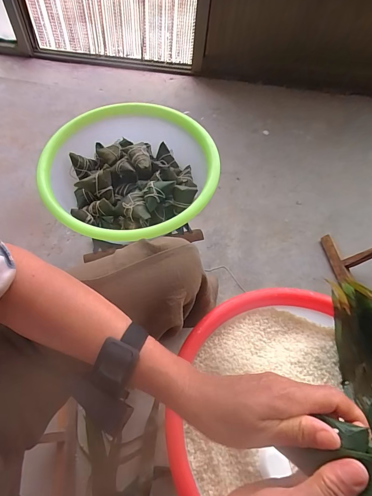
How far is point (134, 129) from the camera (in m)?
0.59
